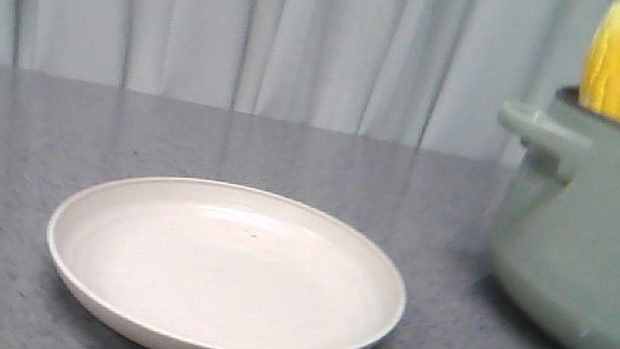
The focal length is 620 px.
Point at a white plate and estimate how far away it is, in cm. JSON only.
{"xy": [224, 268], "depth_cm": 36.7}
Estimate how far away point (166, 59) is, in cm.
71.3
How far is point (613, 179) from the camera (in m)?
0.333
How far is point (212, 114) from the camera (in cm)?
70.6
